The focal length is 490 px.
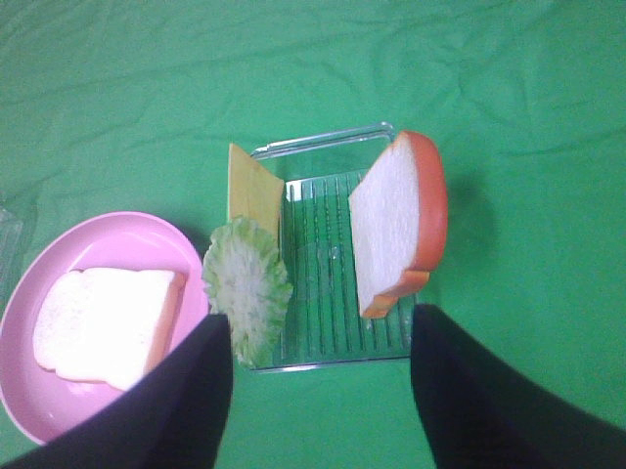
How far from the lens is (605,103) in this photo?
42.8 centimetres

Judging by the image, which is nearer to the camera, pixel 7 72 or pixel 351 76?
pixel 351 76

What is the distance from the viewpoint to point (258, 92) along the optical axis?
1.774ft

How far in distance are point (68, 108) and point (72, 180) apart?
4.39 inches

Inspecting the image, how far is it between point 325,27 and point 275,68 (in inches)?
2.95

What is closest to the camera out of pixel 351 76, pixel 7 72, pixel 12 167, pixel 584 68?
pixel 584 68

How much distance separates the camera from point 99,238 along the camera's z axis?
48.8cm

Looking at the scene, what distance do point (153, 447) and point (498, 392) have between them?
5.3 cm

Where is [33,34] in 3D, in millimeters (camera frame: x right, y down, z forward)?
(-393, -256, 695)

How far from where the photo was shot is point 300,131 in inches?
19.78

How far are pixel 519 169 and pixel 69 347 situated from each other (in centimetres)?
42.0

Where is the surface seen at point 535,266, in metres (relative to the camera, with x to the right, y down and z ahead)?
(0.174, 0.039, 0.384)

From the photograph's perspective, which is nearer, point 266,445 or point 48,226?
point 266,445

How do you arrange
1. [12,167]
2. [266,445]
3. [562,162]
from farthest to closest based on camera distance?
[12,167], [562,162], [266,445]

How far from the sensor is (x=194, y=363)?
0.09 metres

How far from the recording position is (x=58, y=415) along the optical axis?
0.42 metres

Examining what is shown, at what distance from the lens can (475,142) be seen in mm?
444

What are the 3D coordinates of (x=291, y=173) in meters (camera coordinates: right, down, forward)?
(-0.020, -0.042, 0.475)

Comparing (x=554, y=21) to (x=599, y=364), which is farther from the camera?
(x=554, y=21)

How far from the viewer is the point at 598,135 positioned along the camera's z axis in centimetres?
41.7

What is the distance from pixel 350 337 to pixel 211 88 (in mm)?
330

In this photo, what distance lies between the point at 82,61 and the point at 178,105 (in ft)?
0.59

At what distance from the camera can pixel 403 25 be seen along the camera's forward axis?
1.735ft
